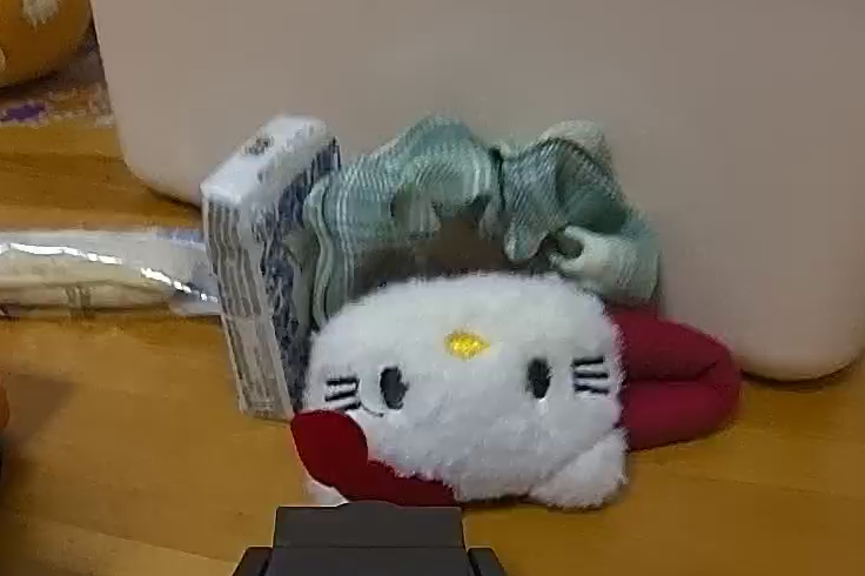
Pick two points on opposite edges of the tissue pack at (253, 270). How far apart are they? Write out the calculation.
Real span ≈ 7.0 cm
Edge pixels: (234, 388), (279, 117)
Span in pixels = √((279 − 234)² + (388 − 117)²) = 275 px
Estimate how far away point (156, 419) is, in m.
0.23
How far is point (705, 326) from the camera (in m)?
0.23
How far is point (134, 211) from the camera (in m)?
0.32
